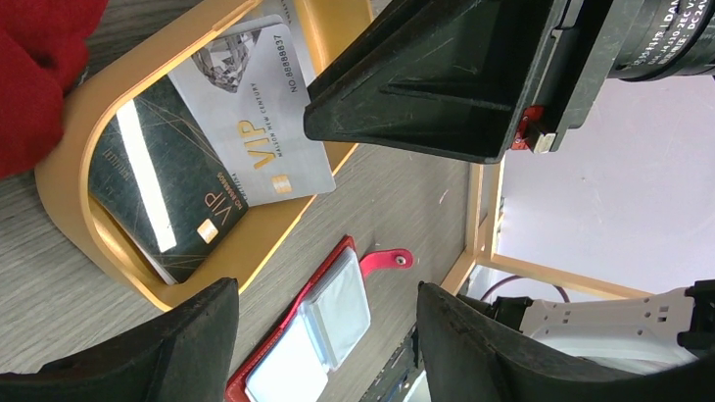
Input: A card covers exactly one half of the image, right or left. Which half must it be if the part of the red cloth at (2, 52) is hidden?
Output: Left
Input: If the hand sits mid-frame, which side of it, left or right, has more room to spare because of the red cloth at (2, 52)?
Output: Right
